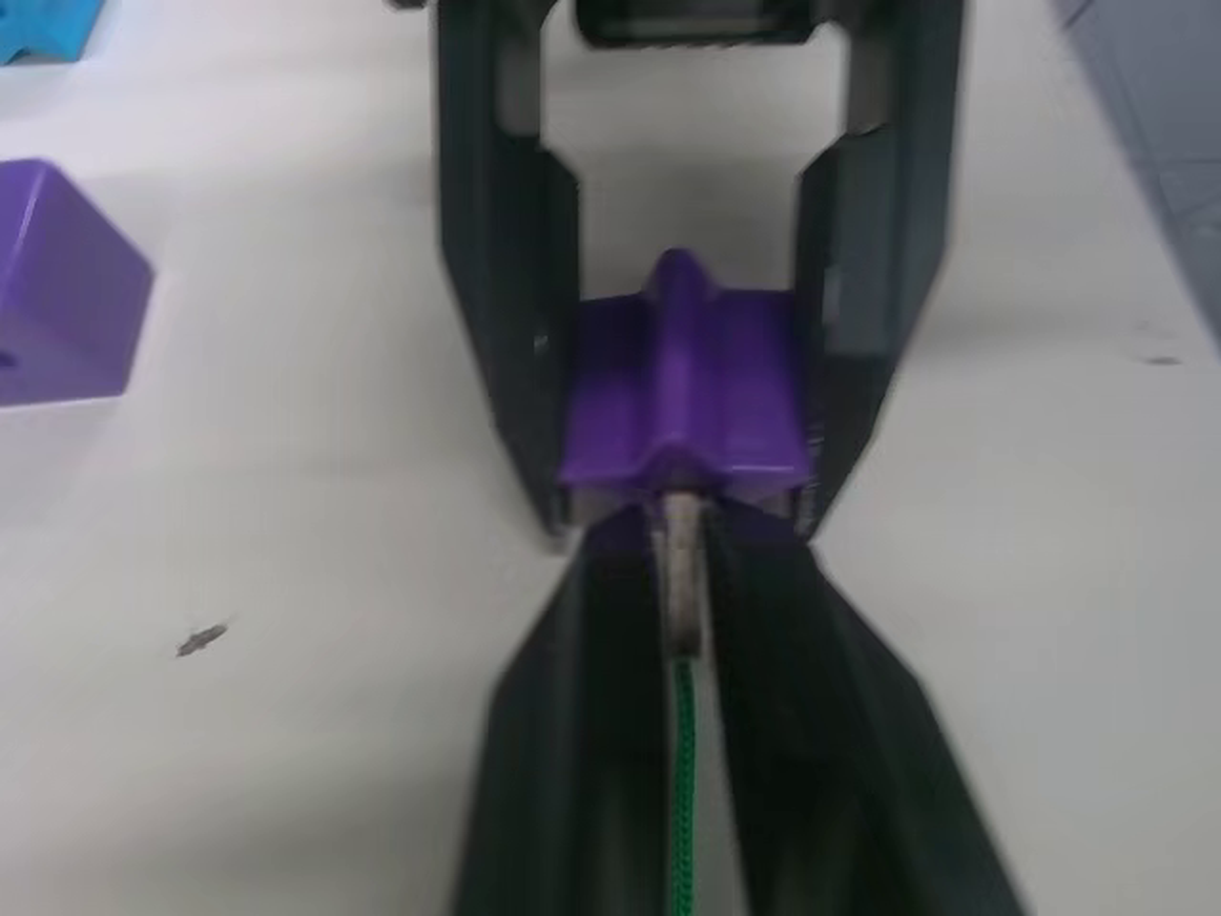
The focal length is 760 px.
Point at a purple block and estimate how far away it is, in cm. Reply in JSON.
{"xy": [73, 277], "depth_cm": 12.2}
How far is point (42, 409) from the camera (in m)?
0.13
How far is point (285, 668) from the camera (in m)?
0.11
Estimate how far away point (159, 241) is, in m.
0.15
